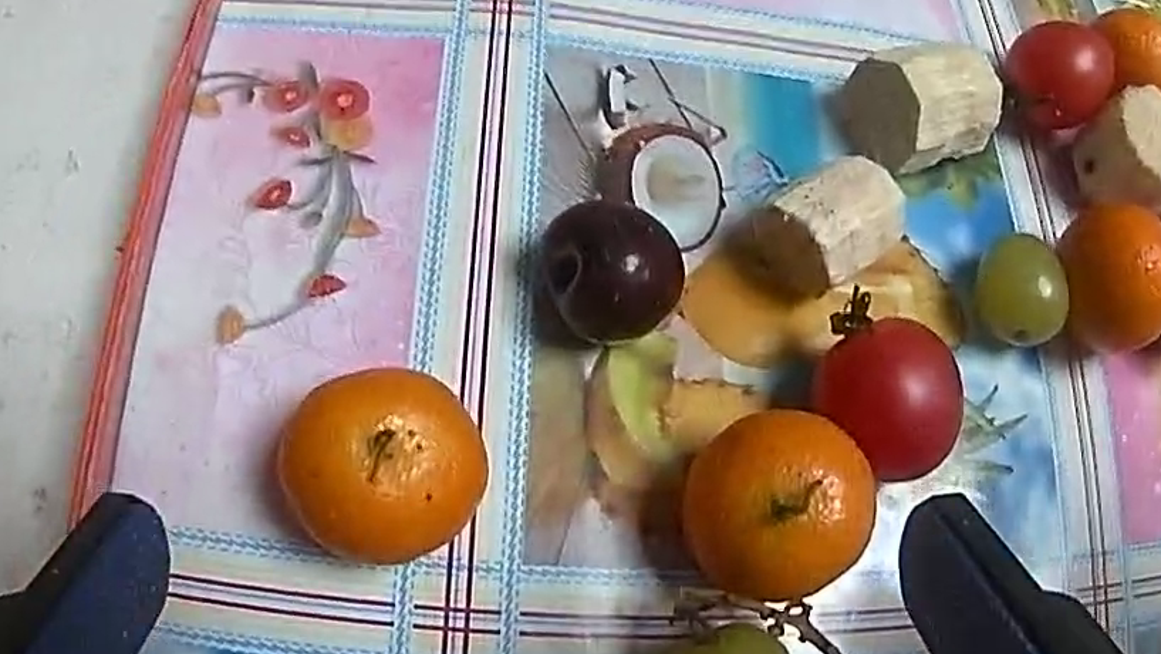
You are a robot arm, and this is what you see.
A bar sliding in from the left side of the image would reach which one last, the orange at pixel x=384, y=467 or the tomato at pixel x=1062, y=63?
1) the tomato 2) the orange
1
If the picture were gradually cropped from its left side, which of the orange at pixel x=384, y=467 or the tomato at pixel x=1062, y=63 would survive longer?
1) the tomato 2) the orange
1
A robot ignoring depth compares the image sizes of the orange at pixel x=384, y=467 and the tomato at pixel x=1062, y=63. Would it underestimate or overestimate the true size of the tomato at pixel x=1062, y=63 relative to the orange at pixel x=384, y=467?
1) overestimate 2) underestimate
2
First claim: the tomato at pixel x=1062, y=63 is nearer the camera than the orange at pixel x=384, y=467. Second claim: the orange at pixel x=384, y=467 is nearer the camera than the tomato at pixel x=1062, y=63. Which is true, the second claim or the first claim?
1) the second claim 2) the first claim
1
